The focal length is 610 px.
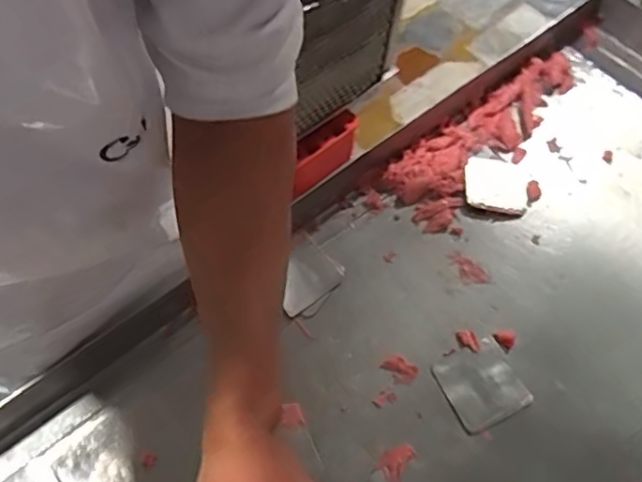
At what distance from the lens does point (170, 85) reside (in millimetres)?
384

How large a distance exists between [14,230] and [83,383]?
368 millimetres

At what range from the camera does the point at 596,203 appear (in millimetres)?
819

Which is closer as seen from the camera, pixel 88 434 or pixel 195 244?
pixel 195 244

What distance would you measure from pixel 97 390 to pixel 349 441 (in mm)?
277

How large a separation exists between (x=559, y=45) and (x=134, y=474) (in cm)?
85.1

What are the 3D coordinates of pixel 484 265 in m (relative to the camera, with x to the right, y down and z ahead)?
(0.201, 0.031, 0.751)

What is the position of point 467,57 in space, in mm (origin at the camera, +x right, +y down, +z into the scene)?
(504, -631, 2098)

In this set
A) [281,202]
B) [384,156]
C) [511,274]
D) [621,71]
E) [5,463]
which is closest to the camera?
[281,202]

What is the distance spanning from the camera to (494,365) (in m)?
0.688

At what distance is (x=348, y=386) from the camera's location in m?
0.671

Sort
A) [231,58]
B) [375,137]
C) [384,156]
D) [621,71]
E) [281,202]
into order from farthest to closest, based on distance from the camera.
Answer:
[375,137]
[621,71]
[384,156]
[281,202]
[231,58]

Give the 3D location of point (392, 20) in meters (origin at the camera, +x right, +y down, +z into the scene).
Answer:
(0.168, -0.521, 1.437)

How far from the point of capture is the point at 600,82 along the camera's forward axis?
942mm

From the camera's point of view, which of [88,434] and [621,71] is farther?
[621,71]

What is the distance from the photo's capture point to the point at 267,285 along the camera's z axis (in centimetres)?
42.3

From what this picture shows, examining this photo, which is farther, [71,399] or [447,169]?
[447,169]

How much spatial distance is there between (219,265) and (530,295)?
1.469 feet

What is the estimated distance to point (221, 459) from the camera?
408 millimetres

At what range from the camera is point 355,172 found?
829 mm

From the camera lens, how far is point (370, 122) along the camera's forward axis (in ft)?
6.517

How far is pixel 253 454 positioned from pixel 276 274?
0.122 m

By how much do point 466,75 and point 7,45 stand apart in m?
1.964
